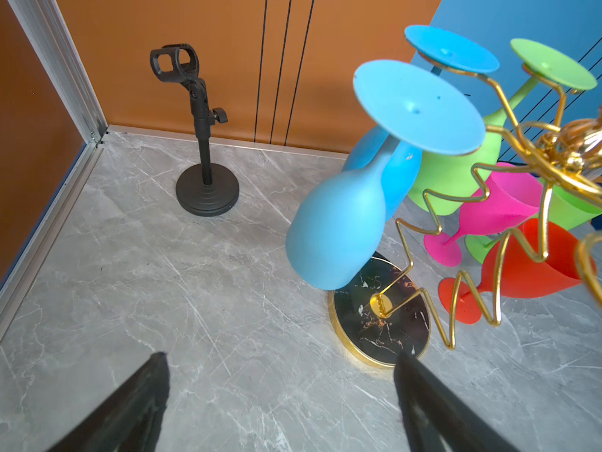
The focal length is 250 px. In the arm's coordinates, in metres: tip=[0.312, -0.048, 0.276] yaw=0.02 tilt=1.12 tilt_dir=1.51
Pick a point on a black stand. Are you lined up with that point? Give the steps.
Black stand: pixel (205, 156)
Spot straight below the gripper: (248, 407)
Error right in the image ≈ -0.096 m
Error up in the image ≈ 0.304 m
Image right, in the arm's axes = (cos(yaw), sin(yaw)) = (cos(0.02), sin(0.02)) = (1.000, 0.020)
Image up, in the arm's axes = (-sin(yaw), cos(yaw)) = (-0.020, 1.000)
Move = error right * image right + error up * image up = -0.096 * (1.000, 0.020) + 0.304 * (-0.020, 1.000) = (-0.102, 0.302) m
Goal = tip + move = (0.312, -0.048) + (-0.102, 0.302) = (0.210, 0.254) m
Distance to move = sqrt((-0.102)^2 + 0.302^2) = 0.319 m
Lined up (within 0.02 m)? 0.319 >= 0.02, so no
